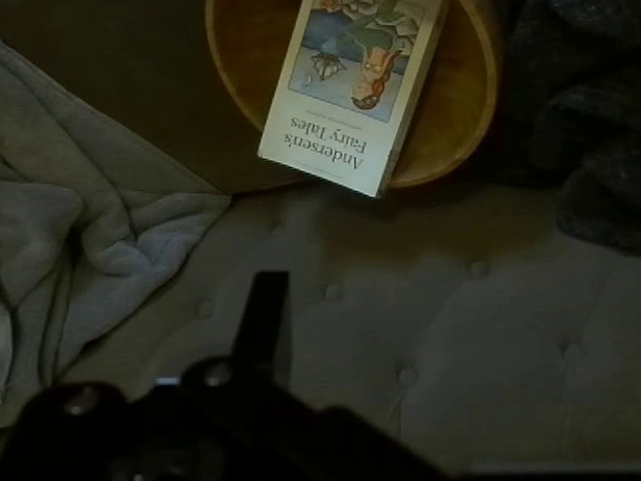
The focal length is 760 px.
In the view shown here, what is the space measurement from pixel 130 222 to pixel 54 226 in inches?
3.48

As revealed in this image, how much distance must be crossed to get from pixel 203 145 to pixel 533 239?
0.402 meters

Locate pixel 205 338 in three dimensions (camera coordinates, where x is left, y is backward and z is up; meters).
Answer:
(0.130, -0.880, -0.110)

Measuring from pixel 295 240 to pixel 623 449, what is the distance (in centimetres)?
42.9

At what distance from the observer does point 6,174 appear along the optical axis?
3.054 feet

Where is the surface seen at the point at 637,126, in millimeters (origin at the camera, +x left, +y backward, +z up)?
(-268, -629, 97)

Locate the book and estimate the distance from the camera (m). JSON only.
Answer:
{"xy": [353, 72], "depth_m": 0.701}

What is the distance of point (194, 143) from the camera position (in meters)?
0.915

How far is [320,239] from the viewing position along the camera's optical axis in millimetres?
894

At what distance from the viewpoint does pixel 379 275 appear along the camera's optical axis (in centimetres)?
83.5

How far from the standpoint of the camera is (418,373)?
2.488ft

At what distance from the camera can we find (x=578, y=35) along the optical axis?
0.610 metres

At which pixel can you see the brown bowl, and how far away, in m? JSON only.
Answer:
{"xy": [255, 9], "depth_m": 0.717}

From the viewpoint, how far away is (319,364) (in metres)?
0.801

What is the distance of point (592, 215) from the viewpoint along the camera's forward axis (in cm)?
70.6

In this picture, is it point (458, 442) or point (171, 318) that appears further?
point (171, 318)

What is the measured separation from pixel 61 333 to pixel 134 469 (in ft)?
2.837

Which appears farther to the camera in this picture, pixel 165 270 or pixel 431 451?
pixel 165 270
